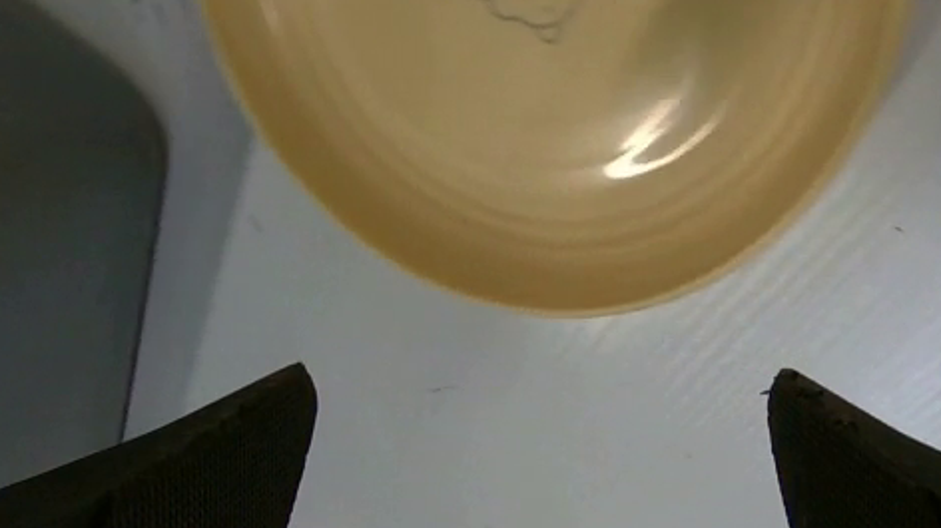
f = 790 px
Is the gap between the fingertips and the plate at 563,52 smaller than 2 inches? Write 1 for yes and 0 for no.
0
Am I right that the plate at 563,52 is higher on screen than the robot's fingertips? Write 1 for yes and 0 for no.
1
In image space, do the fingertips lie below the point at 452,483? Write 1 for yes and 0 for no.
0
